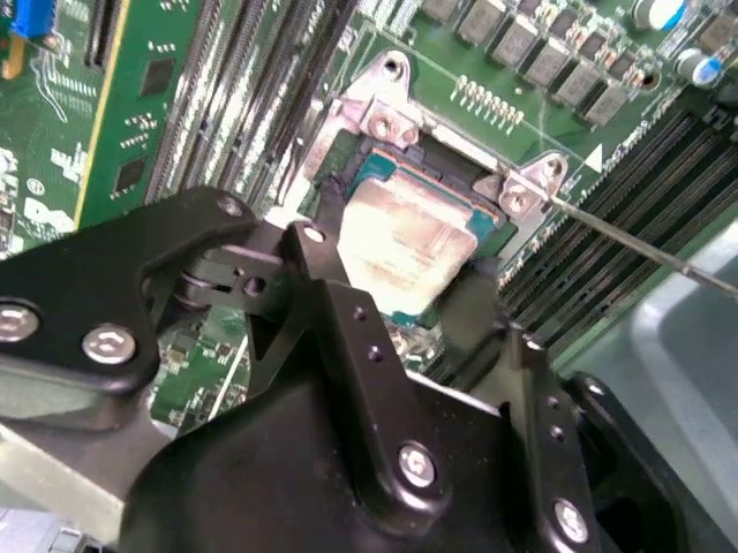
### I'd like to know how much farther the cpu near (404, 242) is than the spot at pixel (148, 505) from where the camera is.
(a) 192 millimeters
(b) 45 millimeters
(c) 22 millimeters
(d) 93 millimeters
(d)

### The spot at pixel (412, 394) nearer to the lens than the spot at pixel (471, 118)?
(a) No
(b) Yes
(b)

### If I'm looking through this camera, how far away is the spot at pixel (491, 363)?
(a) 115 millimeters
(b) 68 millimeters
(a)

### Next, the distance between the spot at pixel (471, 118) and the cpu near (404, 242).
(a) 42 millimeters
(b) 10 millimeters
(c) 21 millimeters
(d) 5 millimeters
(a)

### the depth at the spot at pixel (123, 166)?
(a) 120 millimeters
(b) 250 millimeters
(a)

